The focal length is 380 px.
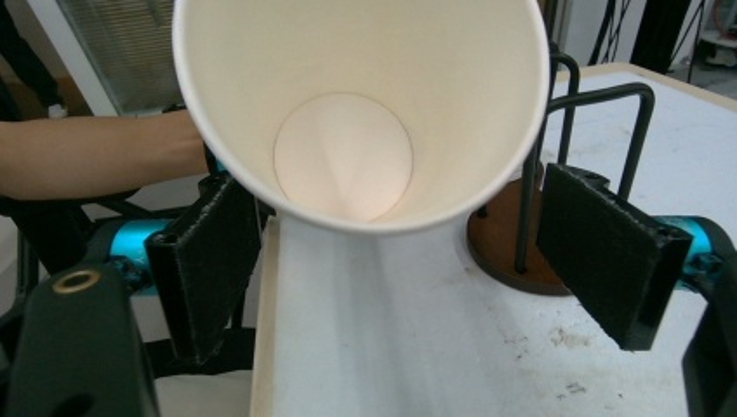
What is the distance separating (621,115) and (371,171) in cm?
42.8

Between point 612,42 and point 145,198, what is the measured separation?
78.19 inches

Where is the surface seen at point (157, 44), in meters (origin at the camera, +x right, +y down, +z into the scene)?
(-1.261, -0.981, 2.244)

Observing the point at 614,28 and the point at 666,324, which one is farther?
the point at 614,28

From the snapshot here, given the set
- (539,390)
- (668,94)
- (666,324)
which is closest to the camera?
(539,390)

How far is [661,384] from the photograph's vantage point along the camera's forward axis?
0.195 m

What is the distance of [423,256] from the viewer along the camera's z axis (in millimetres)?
291

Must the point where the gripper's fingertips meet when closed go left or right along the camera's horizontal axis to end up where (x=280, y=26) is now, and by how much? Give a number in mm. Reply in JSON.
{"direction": "left", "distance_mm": 32}

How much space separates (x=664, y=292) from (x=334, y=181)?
98mm

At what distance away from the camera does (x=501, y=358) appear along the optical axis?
21.7 centimetres

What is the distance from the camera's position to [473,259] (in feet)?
0.923

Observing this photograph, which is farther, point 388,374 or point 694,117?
point 694,117

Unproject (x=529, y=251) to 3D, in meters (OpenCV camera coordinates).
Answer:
(0.114, 0.030, 0.266)

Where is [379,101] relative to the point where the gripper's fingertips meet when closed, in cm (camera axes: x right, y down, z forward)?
(-0.5, -4.4, 2.2)

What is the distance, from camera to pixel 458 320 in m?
0.241

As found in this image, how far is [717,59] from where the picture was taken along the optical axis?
2.176m

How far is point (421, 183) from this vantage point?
126 mm

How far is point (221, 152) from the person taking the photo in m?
0.065

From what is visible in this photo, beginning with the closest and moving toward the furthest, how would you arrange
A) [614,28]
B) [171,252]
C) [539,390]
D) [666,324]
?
[171,252]
[539,390]
[666,324]
[614,28]

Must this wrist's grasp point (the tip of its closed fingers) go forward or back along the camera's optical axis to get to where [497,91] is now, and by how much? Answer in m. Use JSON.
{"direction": "back", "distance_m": 0.019}

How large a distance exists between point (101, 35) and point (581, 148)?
2604mm

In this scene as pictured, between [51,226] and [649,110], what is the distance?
0.618m

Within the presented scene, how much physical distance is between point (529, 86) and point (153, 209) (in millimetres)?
1946

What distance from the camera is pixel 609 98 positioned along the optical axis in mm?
187

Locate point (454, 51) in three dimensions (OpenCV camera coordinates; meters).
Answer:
(0.024, -0.043, 0.103)

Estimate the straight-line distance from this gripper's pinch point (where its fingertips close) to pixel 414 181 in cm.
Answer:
2.7

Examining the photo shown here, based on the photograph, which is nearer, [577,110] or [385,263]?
[385,263]
